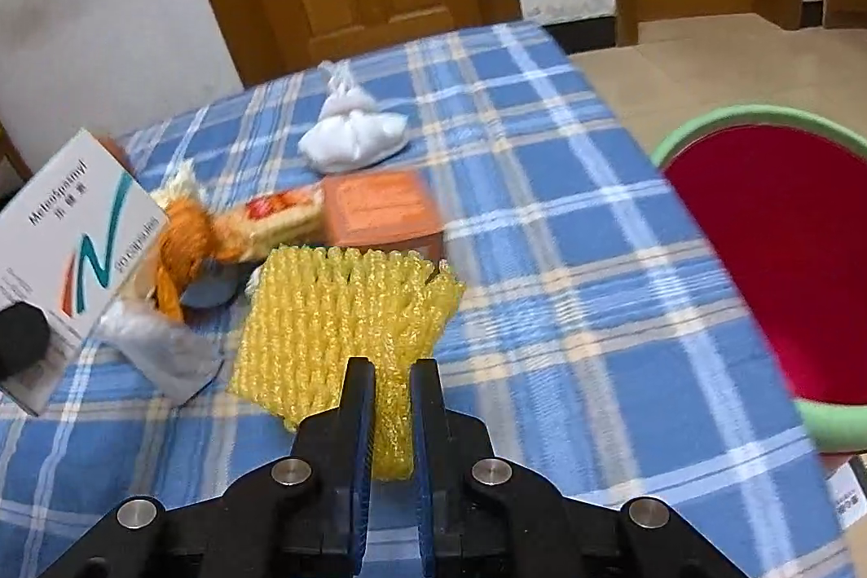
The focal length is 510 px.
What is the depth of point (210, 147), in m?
0.400
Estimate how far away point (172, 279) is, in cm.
22.1
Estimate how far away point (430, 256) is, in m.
0.198
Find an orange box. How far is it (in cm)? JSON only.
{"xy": [373, 209], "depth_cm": 20.1}
